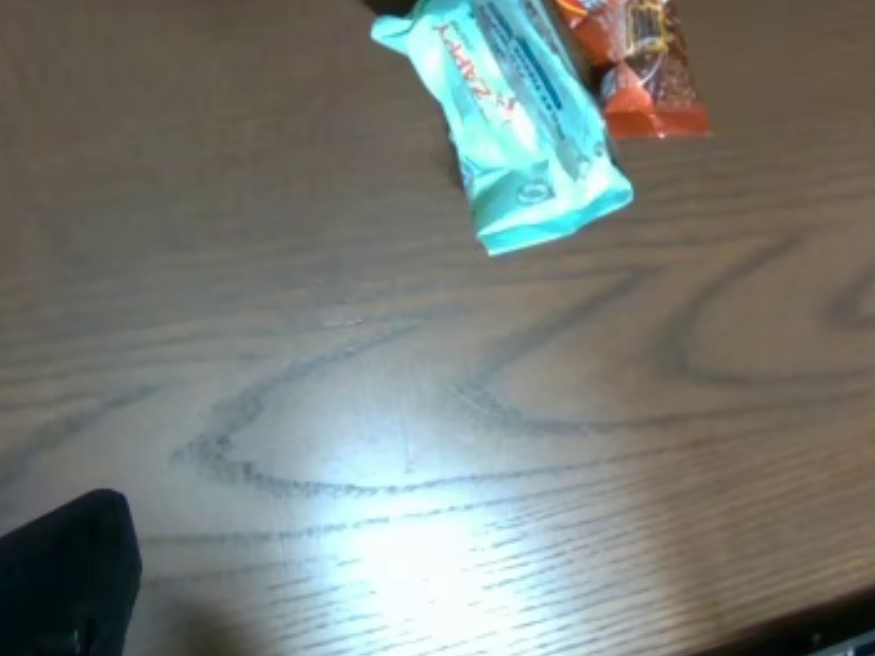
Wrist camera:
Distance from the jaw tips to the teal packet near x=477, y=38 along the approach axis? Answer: 23.5 centimeters along the approach axis.
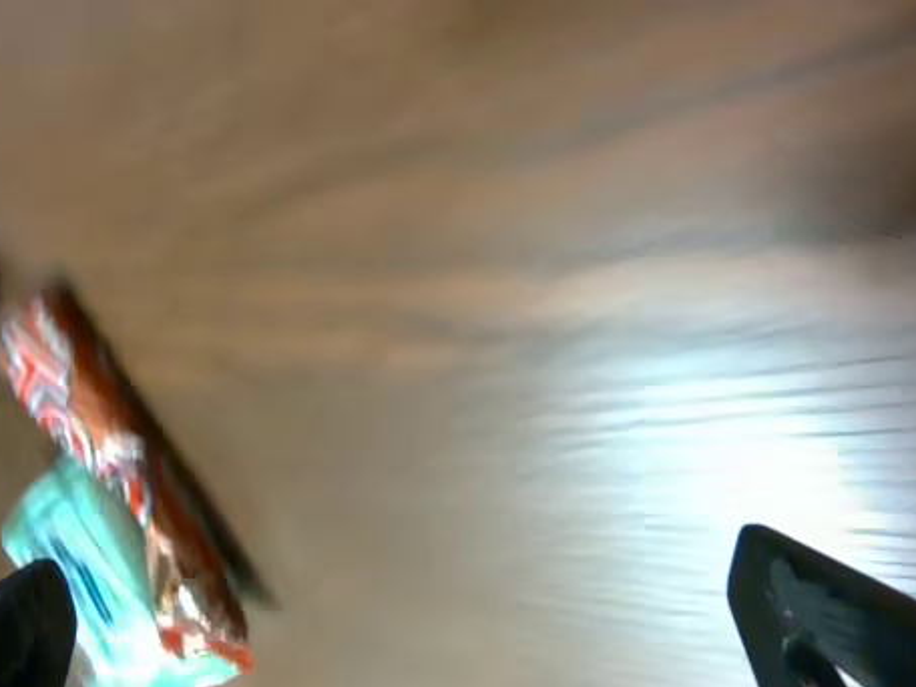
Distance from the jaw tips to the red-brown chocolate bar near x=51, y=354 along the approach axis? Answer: 15.6 centimeters along the approach axis.
